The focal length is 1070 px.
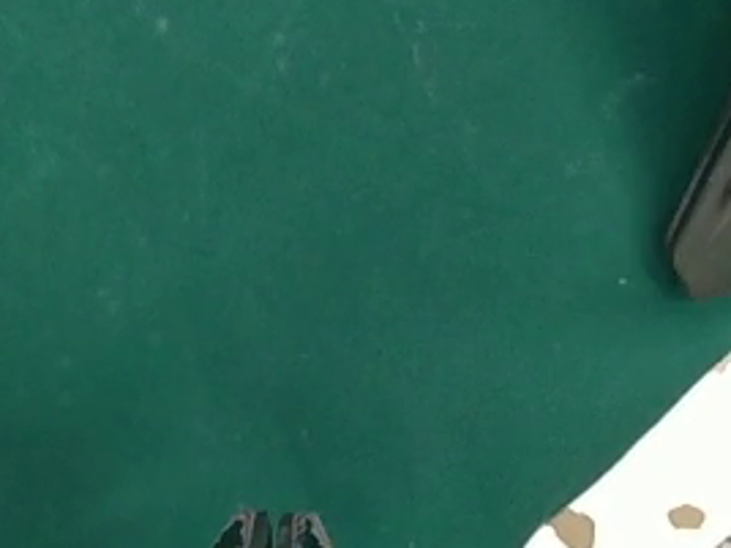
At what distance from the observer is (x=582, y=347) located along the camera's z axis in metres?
0.219

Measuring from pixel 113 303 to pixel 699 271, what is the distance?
112 mm

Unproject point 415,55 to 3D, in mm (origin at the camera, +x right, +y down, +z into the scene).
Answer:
(9, -40, 198)

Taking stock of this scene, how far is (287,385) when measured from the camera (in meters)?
0.209

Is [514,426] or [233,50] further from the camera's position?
[514,426]

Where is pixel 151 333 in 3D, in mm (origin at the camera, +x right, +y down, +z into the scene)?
(-41, 12, 204)

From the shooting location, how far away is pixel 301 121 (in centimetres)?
19.7

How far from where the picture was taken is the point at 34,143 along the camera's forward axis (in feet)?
0.635

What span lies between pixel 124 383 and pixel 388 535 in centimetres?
6.2

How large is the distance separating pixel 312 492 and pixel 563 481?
5.4 cm

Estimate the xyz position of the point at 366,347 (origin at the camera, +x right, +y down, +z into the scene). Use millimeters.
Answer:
(0, 15, 207)

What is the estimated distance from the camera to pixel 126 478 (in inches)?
8.14

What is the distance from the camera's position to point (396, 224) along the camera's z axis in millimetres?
204

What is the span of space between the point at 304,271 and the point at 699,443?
16.1 cm

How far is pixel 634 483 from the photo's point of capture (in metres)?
0.303

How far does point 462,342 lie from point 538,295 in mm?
18

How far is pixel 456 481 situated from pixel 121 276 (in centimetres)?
7.9

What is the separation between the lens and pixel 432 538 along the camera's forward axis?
21.7 centimetres

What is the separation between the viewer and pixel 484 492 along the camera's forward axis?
0.219m

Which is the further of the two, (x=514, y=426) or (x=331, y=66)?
(x=514, y=426)
